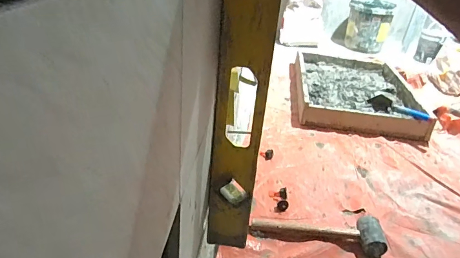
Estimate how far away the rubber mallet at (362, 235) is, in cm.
96.1
